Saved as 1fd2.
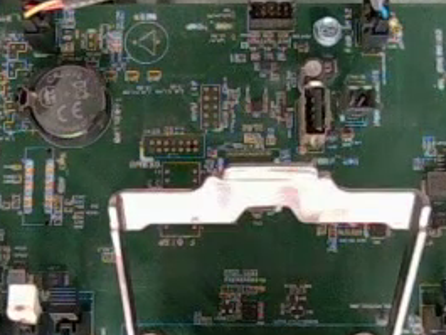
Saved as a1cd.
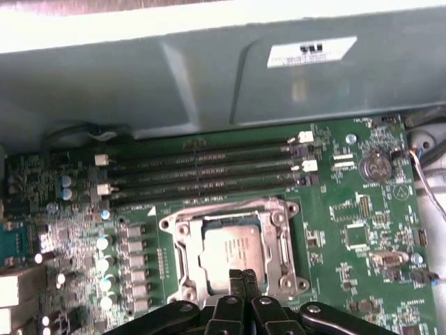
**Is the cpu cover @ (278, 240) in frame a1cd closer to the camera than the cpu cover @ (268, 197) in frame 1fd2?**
no

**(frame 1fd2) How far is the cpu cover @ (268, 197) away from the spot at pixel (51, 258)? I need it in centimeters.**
roughly 7.7 cm

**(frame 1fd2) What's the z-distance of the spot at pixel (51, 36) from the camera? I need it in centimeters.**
roughly 18.9 cm

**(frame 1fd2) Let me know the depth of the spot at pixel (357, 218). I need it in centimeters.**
roughly 12.9 cm

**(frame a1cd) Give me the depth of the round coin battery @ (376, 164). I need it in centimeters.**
roughly 20.3 cm

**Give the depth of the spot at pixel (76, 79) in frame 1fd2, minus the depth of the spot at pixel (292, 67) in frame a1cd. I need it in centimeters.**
6.8 cm

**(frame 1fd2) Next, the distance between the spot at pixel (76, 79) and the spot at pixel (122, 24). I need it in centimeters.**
roughly 2.3 cm

